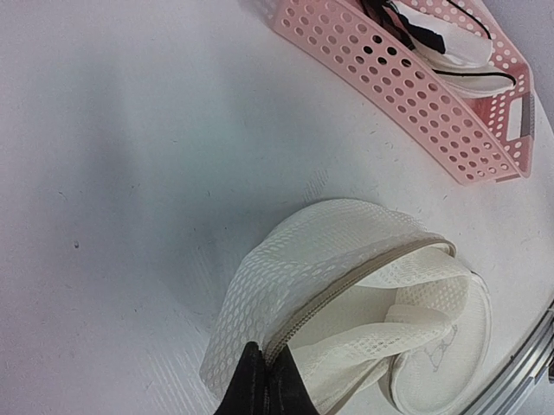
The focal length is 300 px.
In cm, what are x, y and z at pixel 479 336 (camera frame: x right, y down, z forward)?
(24.2, 15.4, 25.6)

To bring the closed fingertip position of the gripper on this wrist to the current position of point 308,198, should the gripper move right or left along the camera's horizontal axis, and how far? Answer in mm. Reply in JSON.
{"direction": "right", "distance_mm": 32}

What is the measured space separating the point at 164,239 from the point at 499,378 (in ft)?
1.40

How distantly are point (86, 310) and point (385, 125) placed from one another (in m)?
0.30

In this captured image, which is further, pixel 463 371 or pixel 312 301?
pixel 463 371

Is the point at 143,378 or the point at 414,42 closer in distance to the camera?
the point at 143,378

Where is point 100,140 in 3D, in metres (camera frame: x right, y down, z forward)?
(-0.132, -0.049, 0.203)

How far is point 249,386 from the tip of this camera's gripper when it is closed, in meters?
0.03

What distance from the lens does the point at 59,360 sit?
165mm

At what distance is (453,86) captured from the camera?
9.34 inches

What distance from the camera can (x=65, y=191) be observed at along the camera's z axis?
0.19 metres

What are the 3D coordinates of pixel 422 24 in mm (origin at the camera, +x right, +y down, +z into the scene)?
(169, -197, 255)

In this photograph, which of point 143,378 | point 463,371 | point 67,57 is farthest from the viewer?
point 463,371

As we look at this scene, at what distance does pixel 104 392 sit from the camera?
0.17 meters

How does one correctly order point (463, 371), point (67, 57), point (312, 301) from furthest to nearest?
point (463, 371) → point (67, 57) → point (312, 301)

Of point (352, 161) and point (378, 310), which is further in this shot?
point (352, 161)

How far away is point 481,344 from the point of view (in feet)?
0.84

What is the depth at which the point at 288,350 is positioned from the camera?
82 mm

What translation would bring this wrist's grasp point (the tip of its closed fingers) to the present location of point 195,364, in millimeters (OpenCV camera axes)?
(-54, 66, 97)

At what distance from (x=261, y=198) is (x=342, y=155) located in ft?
0.27

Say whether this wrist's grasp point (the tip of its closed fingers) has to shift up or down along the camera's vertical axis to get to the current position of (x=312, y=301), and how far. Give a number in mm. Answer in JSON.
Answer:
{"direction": "up", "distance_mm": 23}

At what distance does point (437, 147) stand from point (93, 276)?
0.32 meters

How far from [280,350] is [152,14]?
0.30 meters

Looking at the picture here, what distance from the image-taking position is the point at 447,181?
0.903ft

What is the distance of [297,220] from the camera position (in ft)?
0.71

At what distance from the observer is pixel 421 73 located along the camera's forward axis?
0.20m

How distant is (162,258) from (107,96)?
141 mm
